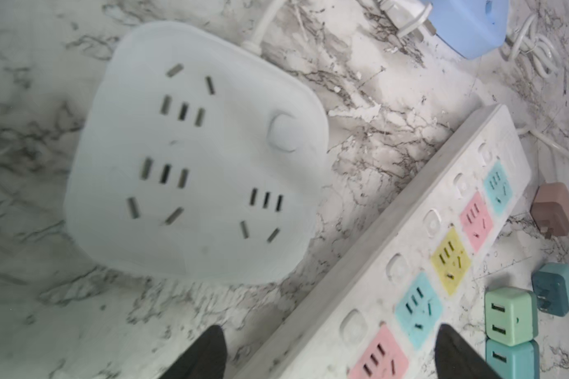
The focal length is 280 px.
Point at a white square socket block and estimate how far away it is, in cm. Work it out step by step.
Position in the image: (199, 170)
Edge pixels: (170, 276), (237, 46)
Size in pixels = √((237 − 170)² + (276 − 46)²) = 240 px
True size ≈ 9.2 cm
Depth = focal length × true size / size in pixels = 280 × 9.2 / 240 = 10.7 cm
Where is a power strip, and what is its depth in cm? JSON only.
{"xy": [334, 369], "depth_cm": 14.0}
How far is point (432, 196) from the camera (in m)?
0.18
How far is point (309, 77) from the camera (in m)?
0.17
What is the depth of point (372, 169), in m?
0.20
